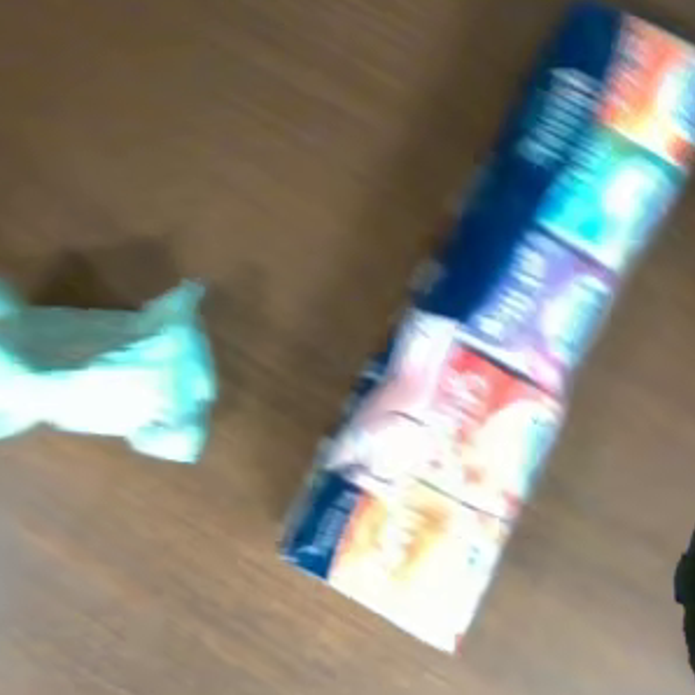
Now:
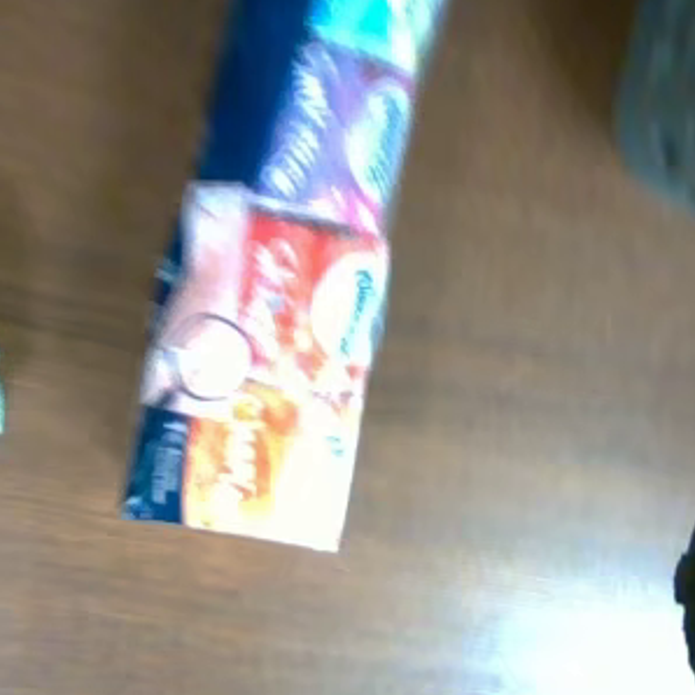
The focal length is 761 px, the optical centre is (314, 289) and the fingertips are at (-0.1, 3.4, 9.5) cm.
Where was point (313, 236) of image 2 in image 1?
[502, 377]
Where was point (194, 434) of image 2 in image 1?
[361, 506]
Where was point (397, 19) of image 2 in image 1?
[613, 230]
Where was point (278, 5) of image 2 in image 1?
[520, 195]
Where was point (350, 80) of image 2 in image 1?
[563, 266]
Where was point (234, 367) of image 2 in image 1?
[411, 460]
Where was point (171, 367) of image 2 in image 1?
[357, 446]
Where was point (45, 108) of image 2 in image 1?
[307, 223]
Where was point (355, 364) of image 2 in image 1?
[509, 491]
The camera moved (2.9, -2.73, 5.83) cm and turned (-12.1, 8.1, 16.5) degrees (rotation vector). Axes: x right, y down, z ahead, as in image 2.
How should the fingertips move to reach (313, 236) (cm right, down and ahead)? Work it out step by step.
Same point in image 1: (502, 377)
Lens distortion: small
Corrected for the turn = (502, 377) rotated by (12.1, -8.1, -16.5) degrees = (387, 177)
Parallax in x = 387 - 313 = 74 px
Pixels from centre = 387 - 314 = 73 px
Depth = (focal length * move right - pixels from centre * move ahead) / parallax = (761 * 2.9 - 73 * 5.83) / 74 = (2206.9 - 425.59) / 74 = 1781.31 / 74 = 24.1 cm
Right of the camera = (x - centre x) * depth / focal length = (313 - 314) * 24.1 / 761 = 0.0 cm
Down from the camera = (y - centre y) * depth / focal length = (236 - 289) * 24.1 / 761 = -1.7 cm
From the fingertips = (right, down, depth) - fingertips = (0.0, -1.7, 24.1) - (-0.1, 3.4, 9.5) = (0.1, -5.1, 14.6) cm
Between the fingers? no
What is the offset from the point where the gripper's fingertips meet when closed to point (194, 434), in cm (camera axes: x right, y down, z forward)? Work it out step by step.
Same point in image 1: (361, 506)
Lens distortion: small
Corrected for the turn = (361, 506) rotated by (12.1, -8.1, -16.5) degrees = (290, 335)
Parallax in y = 335 - 434 = -99 px
Pixels from centre = 335 - 289 = 46 px
Depth = (focal length * move down - pixels from centre * move ahead) / parallax = (761 * (-2.73) - 46 * 5.83) / (-99) = (-2077.53 - 268.18) / (-99) = -2345.71 / (-99) = 23.7 cm
Right of the camera = (x - centre x) * depth / focal length = (194 - 314) * 23.7 / 761 = -3.7 cm
Down from the camera = (y - centre y) * depth / focal length = (434 - 289) * 23.7 / 761 = 4.5 cm
From the fingertips = (right, down, depth) - fingertips = (-3.7, 4.5, 23.7) - (-0.1, 3.4, 9.5) = (-3.6, 1.1, 14.2) cm
Between the fingers? no
